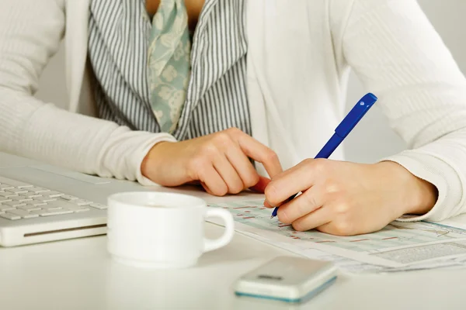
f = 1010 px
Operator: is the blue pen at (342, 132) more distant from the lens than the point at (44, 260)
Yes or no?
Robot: Yes
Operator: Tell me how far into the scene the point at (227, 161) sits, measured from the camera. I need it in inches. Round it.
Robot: 42
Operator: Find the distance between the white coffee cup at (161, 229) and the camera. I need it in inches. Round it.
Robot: 29
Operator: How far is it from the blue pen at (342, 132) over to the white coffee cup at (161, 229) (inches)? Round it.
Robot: 10
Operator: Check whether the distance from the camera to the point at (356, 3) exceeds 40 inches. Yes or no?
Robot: Yes
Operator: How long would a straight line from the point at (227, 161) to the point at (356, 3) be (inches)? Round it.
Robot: 13
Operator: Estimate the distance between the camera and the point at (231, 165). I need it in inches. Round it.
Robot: 42
